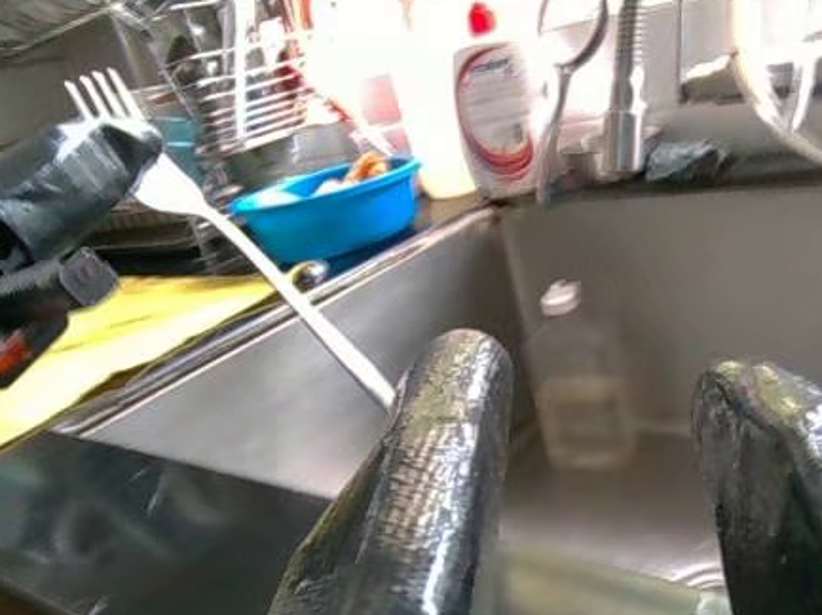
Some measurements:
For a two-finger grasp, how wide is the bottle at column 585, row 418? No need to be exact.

76 mm

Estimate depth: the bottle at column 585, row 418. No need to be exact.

640 mm

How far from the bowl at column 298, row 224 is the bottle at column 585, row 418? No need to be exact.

277 mm

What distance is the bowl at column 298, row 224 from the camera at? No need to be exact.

585 mm

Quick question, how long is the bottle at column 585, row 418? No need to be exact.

163 mm

